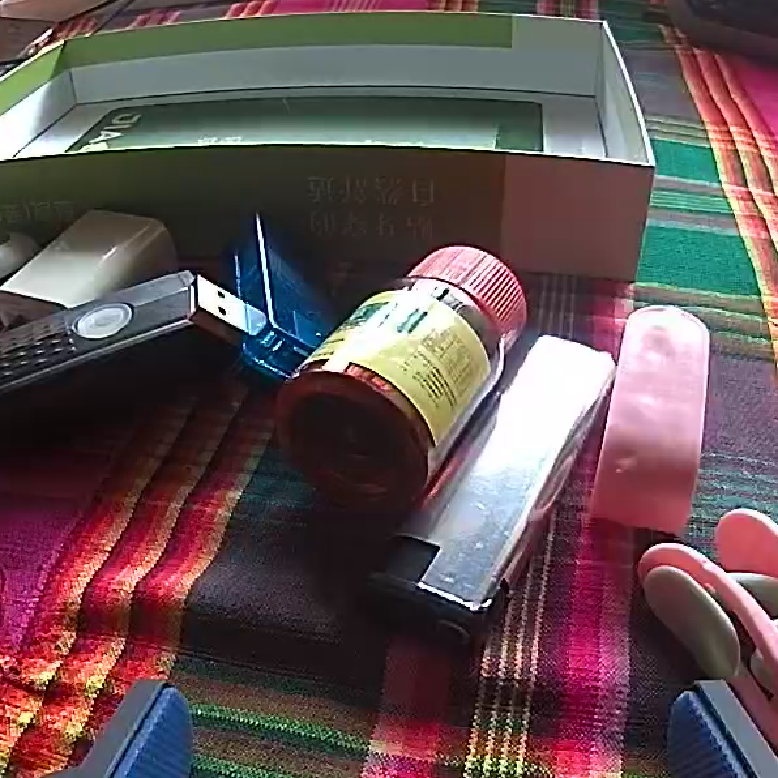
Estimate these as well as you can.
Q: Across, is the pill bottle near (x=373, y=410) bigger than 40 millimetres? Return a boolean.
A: False
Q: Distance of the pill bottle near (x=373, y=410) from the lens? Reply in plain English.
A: The camera's distance to the pill bottle near (x=373, y=410) comes out to 135 millimetres.
